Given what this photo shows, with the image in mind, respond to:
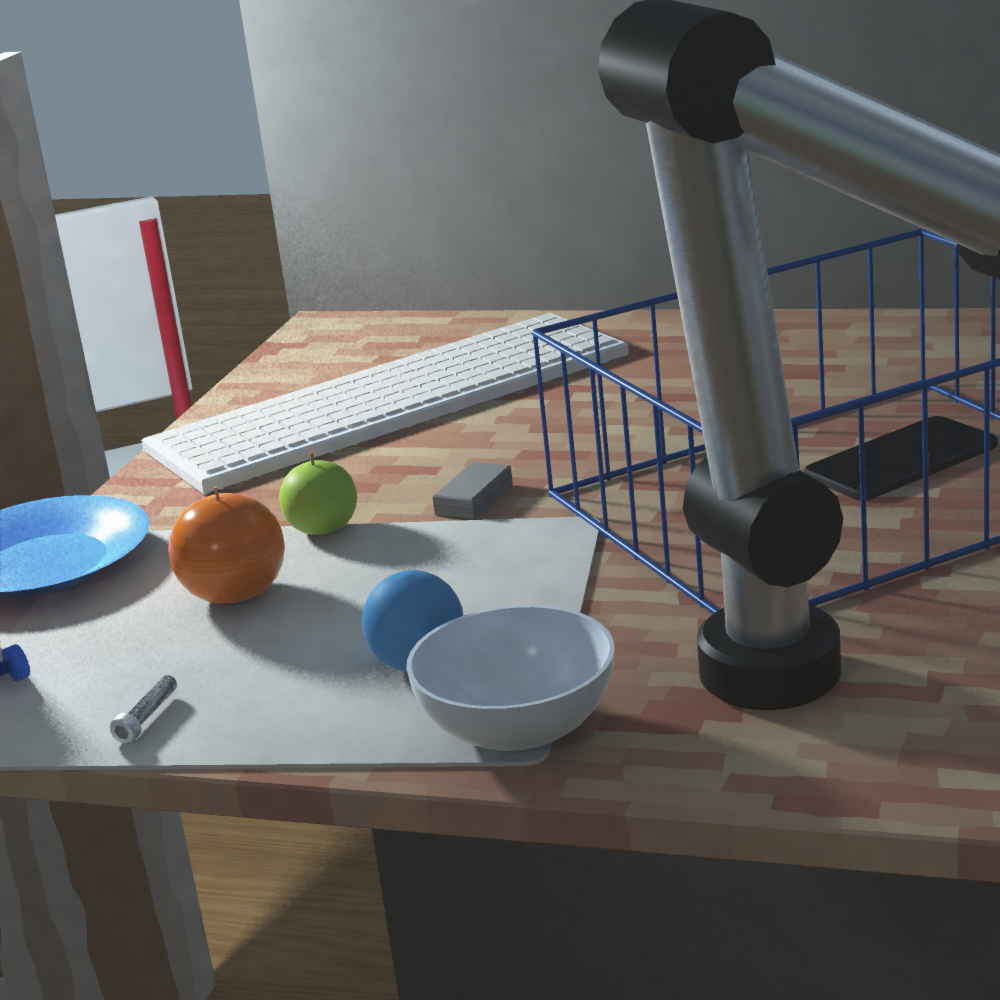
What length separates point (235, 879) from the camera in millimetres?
2663

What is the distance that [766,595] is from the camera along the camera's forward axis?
1.126 metres

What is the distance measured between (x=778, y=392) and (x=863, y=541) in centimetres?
21.5

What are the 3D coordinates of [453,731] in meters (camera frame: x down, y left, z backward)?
(0.137, 0.028, -1.103)

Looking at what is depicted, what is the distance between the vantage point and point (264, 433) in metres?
1.607

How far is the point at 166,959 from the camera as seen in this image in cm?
231.7

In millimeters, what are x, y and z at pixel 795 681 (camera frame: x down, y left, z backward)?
(110, -179, -1130)

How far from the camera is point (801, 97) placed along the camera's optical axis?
3.223ft

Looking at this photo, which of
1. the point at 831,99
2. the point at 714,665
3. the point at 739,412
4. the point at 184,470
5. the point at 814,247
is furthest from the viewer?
the point at 814,247

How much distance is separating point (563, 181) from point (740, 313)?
0.804 m

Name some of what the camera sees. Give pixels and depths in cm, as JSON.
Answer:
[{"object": "bolt", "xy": [142, 711], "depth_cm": 119.1}, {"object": "phone", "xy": [900, 457], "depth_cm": 144.3}]

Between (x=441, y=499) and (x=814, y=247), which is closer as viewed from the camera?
(x=441, y=499)

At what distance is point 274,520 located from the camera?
4.380 feet

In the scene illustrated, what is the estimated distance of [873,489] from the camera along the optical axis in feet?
4.582

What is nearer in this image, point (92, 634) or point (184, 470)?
point (92, 634)

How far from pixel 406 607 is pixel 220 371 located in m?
3.548

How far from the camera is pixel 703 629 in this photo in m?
1.171

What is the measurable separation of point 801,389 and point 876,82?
1.000ft
